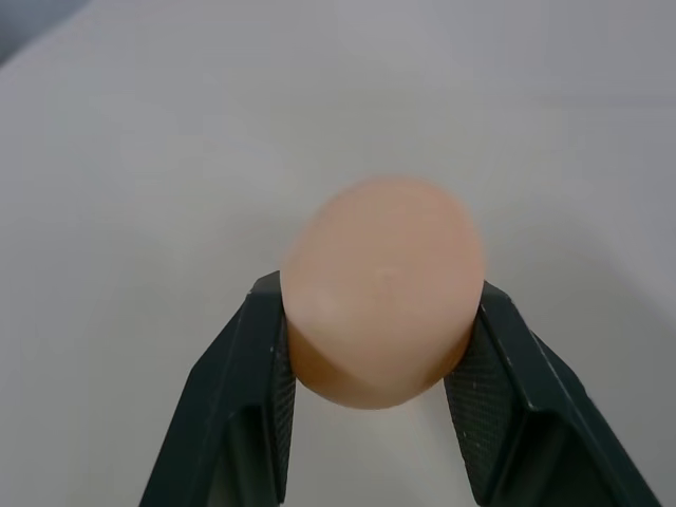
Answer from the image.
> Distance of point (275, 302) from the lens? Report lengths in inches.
2.9 in, roughly.
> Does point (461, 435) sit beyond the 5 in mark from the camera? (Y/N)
N
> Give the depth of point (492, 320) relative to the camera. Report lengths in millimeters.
I'd estimate 69 mm.
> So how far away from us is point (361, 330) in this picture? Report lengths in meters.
That's 0.068 m.
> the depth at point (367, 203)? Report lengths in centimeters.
The camera is 7.8 cm from point (367, 203).
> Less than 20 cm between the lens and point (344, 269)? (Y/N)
Y
